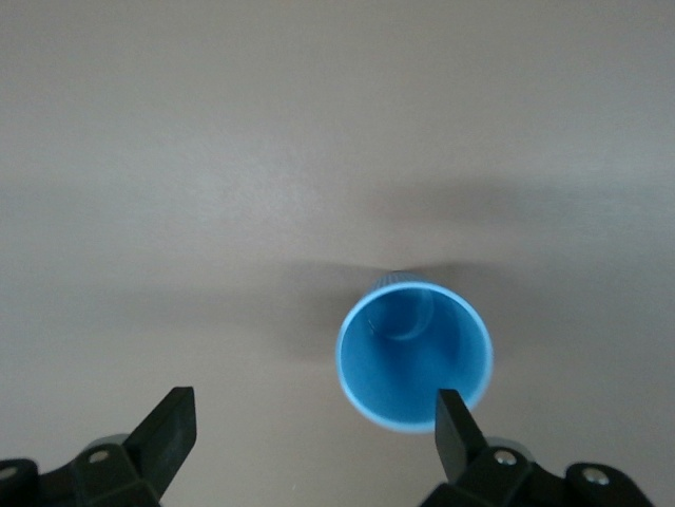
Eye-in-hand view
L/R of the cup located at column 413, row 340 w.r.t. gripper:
right
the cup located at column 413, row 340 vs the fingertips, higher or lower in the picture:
higher
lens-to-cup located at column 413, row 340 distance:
12.1 inches
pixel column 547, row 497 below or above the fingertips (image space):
below
